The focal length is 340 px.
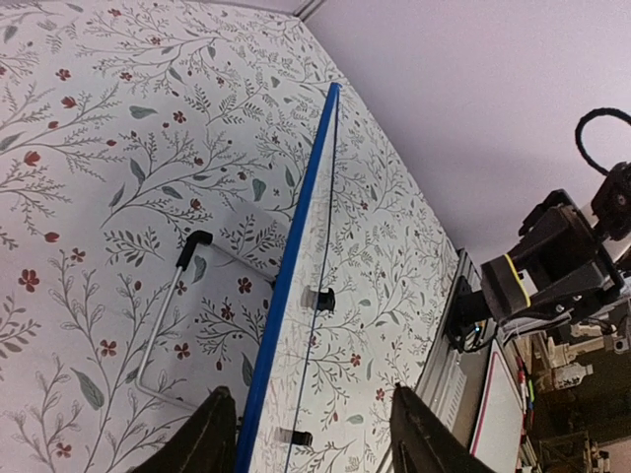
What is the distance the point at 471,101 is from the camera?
2.122ft

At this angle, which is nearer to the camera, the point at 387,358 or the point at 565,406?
the point at 387,358

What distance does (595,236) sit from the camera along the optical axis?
0.640 feet

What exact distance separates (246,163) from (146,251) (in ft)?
0.565

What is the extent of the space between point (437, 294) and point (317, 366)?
34.9 centimetres

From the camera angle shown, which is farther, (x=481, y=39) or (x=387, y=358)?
(x=481, y=39)

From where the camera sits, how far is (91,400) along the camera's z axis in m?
0.184

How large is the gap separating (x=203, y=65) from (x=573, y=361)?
160.1cm

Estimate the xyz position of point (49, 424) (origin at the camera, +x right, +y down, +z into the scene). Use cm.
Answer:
(-18.0, 13.1, 15.5)

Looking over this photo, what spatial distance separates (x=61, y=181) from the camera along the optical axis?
8.92 inches

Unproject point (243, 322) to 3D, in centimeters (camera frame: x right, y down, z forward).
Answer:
(-6.5, 8.5, 30.3)

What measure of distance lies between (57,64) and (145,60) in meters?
0.112

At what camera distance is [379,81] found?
2.411 feet

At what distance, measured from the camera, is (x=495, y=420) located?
582mm

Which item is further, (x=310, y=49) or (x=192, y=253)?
(x=310, y=49)

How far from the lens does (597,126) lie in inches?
20.29

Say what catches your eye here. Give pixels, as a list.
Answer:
- wire stand [158, 326]

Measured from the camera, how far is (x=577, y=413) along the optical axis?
127.47 inches
